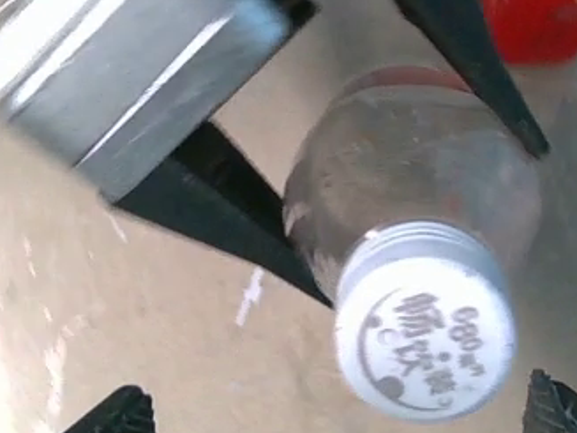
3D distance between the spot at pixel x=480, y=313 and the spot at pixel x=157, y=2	6.8 cm.
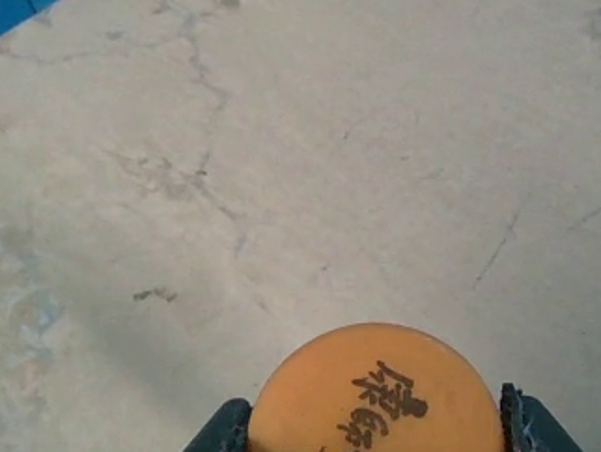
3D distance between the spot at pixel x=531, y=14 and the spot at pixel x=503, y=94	7.6 cm.
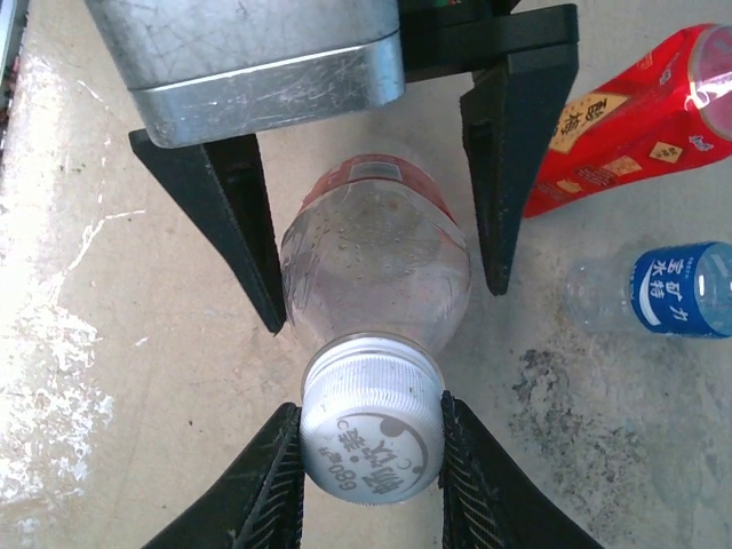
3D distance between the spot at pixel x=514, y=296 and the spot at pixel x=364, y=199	25.8 cm.
